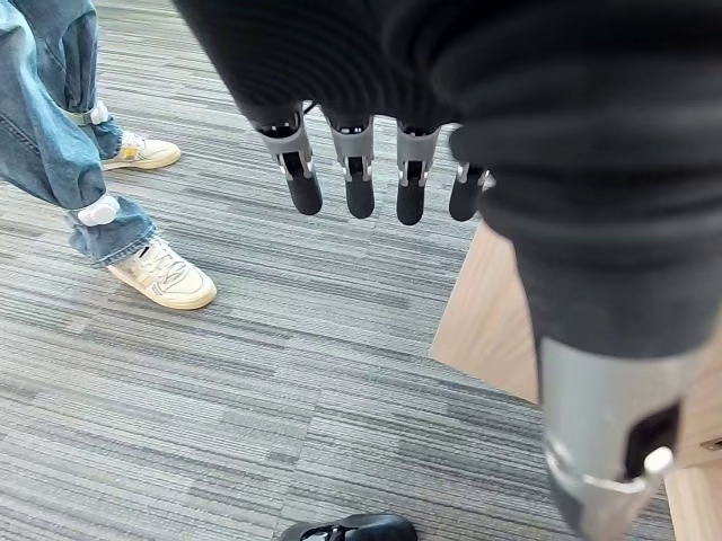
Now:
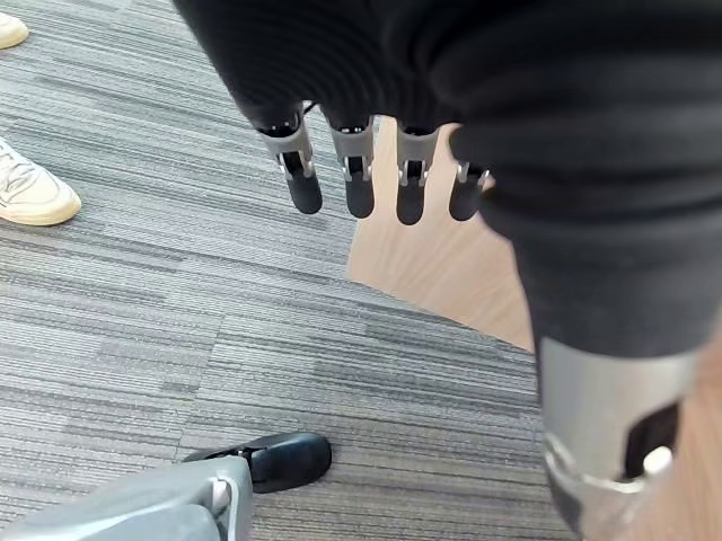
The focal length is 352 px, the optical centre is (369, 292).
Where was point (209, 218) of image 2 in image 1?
[311, 300]
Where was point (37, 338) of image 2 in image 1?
[175, 406]
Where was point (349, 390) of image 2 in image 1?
[432, 473]
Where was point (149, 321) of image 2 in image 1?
[261, 393]
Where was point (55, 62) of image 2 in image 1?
[200, 176]
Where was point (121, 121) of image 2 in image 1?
[246, 221]
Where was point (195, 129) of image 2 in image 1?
[302, 224]
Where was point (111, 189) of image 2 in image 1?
[237, 278]
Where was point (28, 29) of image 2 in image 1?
[180, 151]
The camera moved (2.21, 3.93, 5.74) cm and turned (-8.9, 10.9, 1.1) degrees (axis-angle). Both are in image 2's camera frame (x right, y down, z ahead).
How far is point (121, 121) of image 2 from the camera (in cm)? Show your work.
Match in image 1: (246, 221)
Lens distortion: small
With the camera's turn undone = (246, 221) rotated by (8.9, -10.9, -1.1) degrees = (154, 155)
Shift in y = 155 - 121 = 34 px
Pixels from centre = 155 - 292 = -137 px
Depth = (focal length * move down - pixels from centre * move ahead) / shift = (352 * 3.93 - (-137) * 5.74) / 34 = (1383.36 - (-786.38)) / 34 = 2169.74 / 34 = 63.8 cm
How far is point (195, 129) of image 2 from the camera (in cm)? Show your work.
Match in image 1: (302, 224)
Lens distortion: small
With the camera's turn undone = (302, 224) rotated by (8.9, -10.9, -1.1) degrees = (222, 161)
Shift in y = 161 - 129 = 32 px
Pixels from centre = 161 - 292 = -131 px
Depth = (focal length * move down - pixels from centre * move ahead) / shift = (352 * 3.93 - (-131) * 5.74) / 32 = (1383.36 - (-751.94)) / 32 = 2135.3 / 32 = 66.7 cm
